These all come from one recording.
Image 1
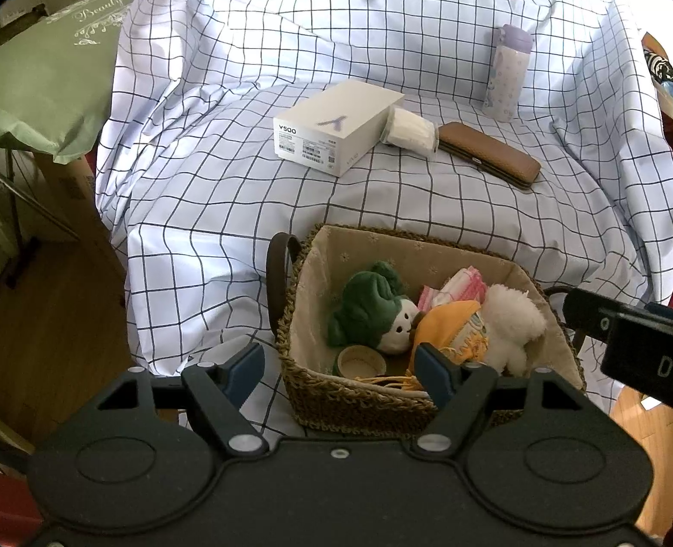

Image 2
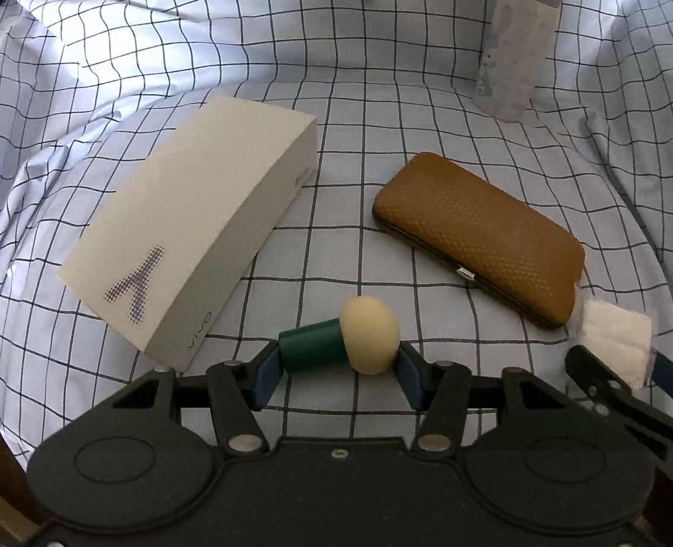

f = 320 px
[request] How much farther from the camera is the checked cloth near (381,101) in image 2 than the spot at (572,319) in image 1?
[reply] 172 mm.
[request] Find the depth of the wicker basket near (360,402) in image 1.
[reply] Approximately 166 mm.
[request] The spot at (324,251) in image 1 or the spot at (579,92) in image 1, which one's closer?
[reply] The spot at (324,251) in image 1.
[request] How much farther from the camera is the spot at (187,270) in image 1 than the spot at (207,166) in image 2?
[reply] 155 mm.
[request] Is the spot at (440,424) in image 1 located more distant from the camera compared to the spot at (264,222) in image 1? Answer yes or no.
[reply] No.
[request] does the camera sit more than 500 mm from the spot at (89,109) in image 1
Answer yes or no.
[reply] No.
